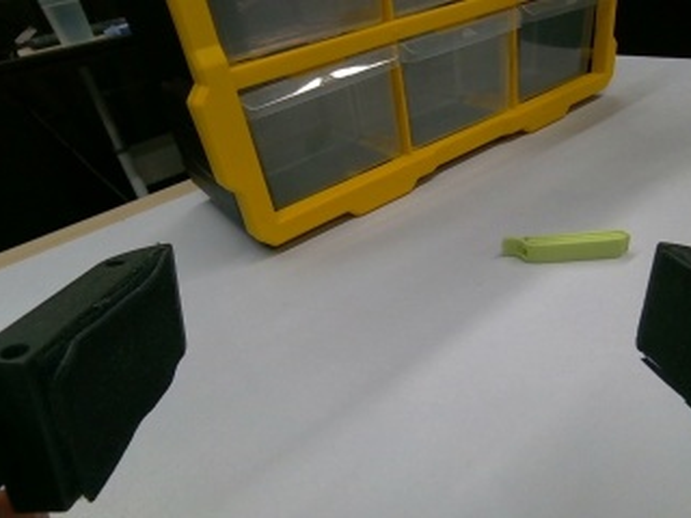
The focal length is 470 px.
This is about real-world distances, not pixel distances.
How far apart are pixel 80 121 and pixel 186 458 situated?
162.5cm

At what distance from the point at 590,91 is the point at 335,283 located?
0.339m

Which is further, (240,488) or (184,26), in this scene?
(184,26)

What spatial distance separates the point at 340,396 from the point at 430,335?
2.14 inches

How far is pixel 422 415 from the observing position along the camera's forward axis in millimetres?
194

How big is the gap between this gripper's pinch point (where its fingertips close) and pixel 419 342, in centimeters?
12.3

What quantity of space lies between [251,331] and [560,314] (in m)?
0.163

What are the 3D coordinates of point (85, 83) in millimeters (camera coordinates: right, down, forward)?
(-731, -496, 1366)

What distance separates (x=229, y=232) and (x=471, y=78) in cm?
22.7

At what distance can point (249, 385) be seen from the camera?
22.9cm

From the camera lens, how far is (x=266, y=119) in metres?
0.295

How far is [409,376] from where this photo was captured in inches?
8.36

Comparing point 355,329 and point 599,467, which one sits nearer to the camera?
point 599,467

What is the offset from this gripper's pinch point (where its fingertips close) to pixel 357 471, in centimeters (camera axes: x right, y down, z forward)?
(-1.3, 7.4, 6.7)

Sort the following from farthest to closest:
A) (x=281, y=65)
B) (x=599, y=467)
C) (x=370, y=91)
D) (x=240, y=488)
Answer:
(x=370, y=91), (x=281, y=65), (x=240, y=488), (x=599, y=467)

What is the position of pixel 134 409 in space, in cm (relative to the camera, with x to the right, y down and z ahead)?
(-3.4, 2.4, 7.8)

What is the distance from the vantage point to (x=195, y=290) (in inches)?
12.12

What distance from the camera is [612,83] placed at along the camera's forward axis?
496 millimetres

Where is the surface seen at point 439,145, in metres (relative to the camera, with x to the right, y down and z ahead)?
(0.075, -0.090, 0.369)

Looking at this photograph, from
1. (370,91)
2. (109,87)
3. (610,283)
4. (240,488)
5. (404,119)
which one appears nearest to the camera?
(240,488)

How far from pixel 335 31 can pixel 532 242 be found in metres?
0.177

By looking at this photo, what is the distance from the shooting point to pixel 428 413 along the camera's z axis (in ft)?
0.637

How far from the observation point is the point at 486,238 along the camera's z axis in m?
0.292

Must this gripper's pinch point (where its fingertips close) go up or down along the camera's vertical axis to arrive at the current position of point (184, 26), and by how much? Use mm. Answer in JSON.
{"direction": "up", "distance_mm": 130}

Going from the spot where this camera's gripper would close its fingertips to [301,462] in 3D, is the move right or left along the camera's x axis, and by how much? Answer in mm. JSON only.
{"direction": "left", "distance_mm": 35}

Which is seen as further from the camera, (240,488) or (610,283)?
(610,283)

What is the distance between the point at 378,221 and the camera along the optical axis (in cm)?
33.7
